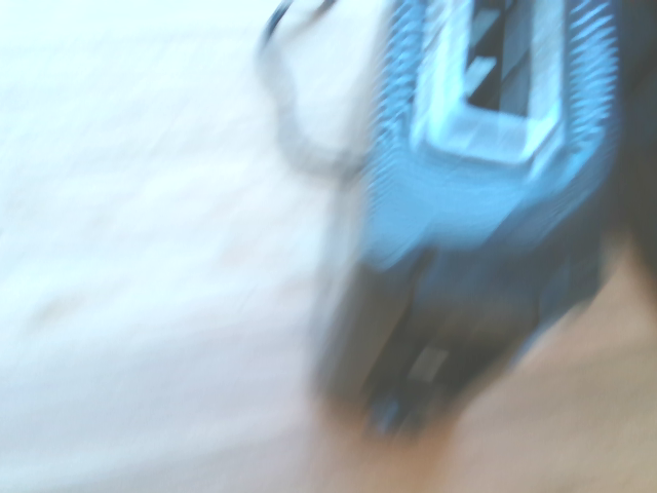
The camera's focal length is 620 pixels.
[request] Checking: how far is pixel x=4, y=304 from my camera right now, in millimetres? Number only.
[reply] 303
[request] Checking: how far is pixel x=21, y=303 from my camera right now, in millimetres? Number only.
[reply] 305
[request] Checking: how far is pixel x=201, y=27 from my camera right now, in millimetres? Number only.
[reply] 392
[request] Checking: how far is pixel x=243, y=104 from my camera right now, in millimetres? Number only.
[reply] 372
